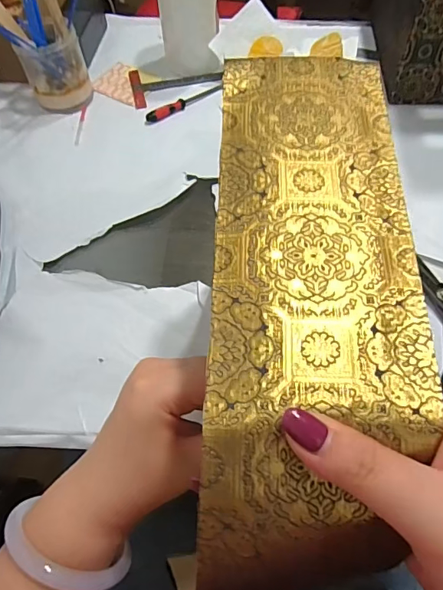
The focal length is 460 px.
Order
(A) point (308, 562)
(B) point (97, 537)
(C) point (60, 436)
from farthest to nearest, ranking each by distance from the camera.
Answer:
1. (C) point (60, 436)
2. (A) point (308, 562)
3. (B) point (97, 537)

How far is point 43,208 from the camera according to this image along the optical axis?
55.3cm

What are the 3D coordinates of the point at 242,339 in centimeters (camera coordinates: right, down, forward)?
(0.9, 1.9, 19.3)

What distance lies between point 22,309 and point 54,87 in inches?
12.89

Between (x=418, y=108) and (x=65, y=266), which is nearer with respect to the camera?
(x=65, y=266)

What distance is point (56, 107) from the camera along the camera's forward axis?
0.644m

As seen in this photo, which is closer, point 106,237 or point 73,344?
point 73,344

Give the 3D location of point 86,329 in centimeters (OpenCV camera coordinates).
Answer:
(-13.7, 3.6, 46.5)

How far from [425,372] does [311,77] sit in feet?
0.625

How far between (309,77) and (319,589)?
0.387 metres

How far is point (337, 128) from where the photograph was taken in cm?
25.7

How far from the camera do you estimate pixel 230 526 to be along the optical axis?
0.173m

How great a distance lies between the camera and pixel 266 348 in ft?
0.625

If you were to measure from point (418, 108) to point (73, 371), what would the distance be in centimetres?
57.4

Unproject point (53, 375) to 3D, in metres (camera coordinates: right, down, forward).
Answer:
(-0.164, 0.079, 0.446)

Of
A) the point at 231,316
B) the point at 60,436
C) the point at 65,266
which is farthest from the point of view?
the point at 65,266

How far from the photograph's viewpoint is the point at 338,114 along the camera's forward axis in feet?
0.863

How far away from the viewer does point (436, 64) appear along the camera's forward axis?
0.594m

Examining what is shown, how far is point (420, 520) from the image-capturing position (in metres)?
0.149

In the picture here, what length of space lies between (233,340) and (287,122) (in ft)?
0.449

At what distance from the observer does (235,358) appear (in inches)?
7.47

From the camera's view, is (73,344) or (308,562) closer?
(308,562)

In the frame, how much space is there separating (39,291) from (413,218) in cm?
43.7
